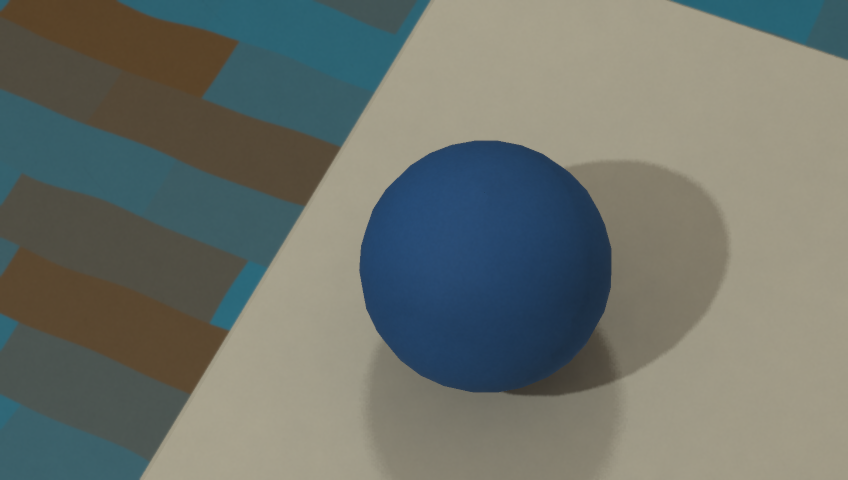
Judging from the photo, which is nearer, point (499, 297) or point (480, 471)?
point (499, 297)

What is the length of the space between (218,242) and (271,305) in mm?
981

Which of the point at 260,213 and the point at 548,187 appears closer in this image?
the point at 548,187

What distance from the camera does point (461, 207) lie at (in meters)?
0.508

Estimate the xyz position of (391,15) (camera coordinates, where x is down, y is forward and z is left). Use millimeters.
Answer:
(-183, 1654, 27)

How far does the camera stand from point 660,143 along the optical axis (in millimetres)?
595

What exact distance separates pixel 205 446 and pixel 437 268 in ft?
0.300

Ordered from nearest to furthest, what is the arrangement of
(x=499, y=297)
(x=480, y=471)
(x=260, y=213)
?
(x=499, y=297) → (x=480, y=471) → (x=260, y=213)

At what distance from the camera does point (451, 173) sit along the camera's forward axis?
1.692ft

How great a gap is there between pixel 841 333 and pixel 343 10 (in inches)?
44.78

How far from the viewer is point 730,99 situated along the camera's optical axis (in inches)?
23.68

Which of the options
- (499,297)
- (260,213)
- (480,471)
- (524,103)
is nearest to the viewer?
(499,297)

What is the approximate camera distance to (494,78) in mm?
611

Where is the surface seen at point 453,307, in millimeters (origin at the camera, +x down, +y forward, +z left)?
(17, 506, -7)

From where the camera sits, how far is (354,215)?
58.8 centimetres

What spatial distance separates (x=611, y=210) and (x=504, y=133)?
41 millimetres

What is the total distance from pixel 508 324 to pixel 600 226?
1.55 inches

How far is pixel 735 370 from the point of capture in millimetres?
554

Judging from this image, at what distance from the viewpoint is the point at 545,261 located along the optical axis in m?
0.507

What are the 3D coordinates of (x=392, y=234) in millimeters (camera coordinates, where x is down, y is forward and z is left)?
(-1, 516, 8)

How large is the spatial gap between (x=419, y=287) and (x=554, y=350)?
0.039 meters

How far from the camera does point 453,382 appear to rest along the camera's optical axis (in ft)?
1.723

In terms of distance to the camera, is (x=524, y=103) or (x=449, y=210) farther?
(x=524, y=103)
